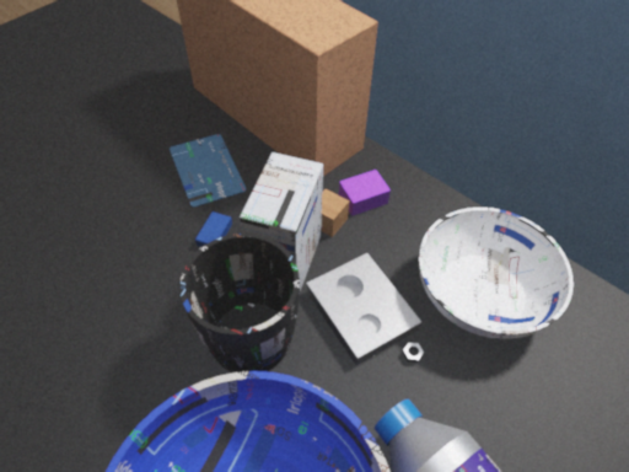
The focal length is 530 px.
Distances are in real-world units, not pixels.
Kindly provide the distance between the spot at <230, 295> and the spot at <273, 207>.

8.5 cm

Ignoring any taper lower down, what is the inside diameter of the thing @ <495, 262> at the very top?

11.1 cm

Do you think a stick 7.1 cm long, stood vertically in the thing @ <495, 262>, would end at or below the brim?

No

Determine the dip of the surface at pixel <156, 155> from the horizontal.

0 degrees

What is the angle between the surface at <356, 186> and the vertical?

90 degrees

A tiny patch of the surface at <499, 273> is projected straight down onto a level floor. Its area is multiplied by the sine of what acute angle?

90 degrees

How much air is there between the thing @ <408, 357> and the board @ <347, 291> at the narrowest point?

0.7 cm

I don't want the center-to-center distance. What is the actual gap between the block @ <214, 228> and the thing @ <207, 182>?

2.1 cm

